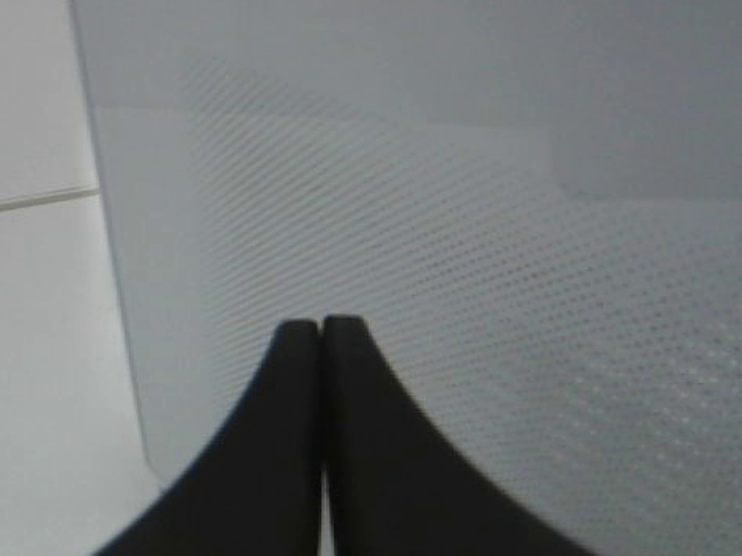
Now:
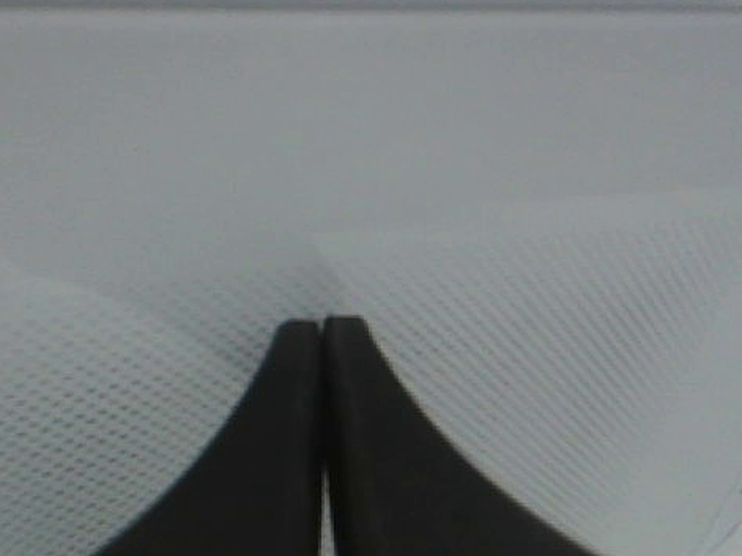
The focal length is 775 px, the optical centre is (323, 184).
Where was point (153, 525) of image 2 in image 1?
on the gripper
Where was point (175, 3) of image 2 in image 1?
out of view
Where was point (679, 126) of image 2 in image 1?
out of view
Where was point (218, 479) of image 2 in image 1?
on the gripper
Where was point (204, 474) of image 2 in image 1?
on the gripper
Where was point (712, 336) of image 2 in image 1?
out of view
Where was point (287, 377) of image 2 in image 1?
on the gripper
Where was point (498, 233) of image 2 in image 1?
out of view
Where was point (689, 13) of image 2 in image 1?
out of view
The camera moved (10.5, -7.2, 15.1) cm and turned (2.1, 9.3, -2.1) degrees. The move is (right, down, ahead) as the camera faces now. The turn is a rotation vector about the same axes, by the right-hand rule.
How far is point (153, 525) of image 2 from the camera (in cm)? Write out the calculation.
Same point in image 1: it moves with the camera, so can't triangulate
Estimated depth ≈ 6.9 cm
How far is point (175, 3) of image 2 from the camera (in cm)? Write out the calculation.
Same point in image 1: out of view, so can't triangulate
Estimated depth ≈ 9.3 cm
